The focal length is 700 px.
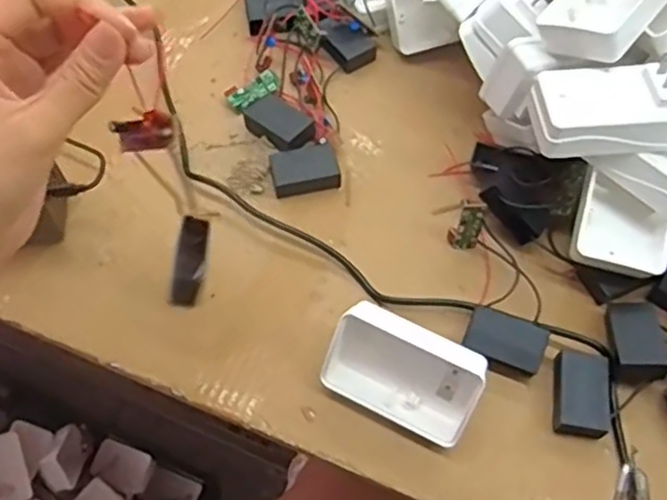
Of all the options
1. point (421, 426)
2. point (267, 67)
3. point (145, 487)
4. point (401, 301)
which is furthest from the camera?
point (145, 487)

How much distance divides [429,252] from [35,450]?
67.9 centimetres

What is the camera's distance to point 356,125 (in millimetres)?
533

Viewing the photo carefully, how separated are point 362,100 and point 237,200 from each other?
0.130m

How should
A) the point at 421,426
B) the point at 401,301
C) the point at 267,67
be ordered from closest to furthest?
the point at 421,426, the point at 401,301, the point at 267,67

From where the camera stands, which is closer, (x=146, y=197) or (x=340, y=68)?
(x=146, y=197)

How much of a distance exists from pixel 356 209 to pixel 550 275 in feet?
0.462

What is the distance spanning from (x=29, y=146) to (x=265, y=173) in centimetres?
23.6

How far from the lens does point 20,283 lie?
0.472m

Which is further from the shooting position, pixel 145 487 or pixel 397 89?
pixel 145 487

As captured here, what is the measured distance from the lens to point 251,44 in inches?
22.26

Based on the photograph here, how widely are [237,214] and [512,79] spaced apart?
0.209 metres

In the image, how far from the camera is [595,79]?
43.5 centimetres

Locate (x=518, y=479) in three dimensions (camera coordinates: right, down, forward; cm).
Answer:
(10.9, 13.6, 41.5)

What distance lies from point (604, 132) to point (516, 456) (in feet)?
0.659

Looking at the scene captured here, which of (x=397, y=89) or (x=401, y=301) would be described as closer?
(x=401, y=301)

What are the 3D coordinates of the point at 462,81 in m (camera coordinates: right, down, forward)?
(0.101, -0.131, 0.546)

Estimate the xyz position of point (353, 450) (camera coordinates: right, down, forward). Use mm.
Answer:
(12, 121, 421)

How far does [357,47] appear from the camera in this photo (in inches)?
21.98

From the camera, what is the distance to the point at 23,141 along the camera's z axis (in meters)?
0.286

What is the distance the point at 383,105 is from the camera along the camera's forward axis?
0.545m

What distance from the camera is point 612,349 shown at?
1.412ft

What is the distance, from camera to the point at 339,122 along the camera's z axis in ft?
1.750
